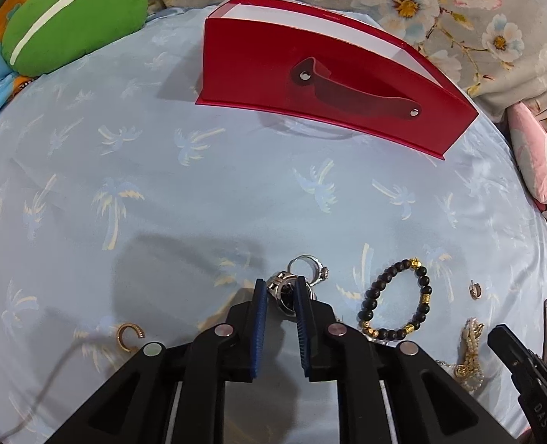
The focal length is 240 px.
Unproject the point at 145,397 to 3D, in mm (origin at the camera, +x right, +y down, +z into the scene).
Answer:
(-34, 46, 42)

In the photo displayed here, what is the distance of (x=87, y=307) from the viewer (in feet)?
0.337

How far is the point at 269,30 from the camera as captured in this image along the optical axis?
0.477 feet

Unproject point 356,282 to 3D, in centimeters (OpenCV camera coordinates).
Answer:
(5.5, 4.0, 14.7)

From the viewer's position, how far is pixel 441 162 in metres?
0.255

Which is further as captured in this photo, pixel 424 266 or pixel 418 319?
pixel 424 266

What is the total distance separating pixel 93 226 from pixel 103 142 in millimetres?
88

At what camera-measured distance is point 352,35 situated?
0.312 m

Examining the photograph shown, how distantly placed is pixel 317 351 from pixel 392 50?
0.503 m

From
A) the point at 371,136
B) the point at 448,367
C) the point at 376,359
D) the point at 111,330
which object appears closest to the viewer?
the point at 376,359

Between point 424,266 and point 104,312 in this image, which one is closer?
point 104,312

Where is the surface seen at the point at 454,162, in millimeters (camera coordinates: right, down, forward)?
(271, -91, 269)

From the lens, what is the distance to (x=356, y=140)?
0.226m

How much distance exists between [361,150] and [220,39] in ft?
0.561

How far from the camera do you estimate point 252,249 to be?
0.145m

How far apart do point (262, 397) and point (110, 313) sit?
98 mm

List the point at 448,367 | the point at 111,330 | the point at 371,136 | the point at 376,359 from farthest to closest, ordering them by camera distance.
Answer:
the point at 371,136, the point at 448,367, the point at 111,330, the point at 376,359

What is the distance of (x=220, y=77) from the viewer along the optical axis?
0.187 metres

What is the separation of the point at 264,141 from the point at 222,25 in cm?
11.2

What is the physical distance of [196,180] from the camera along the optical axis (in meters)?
0.162

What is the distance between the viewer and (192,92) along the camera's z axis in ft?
0.712

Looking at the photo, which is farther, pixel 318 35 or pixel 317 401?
pixel 318 35

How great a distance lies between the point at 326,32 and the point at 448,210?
355 mm
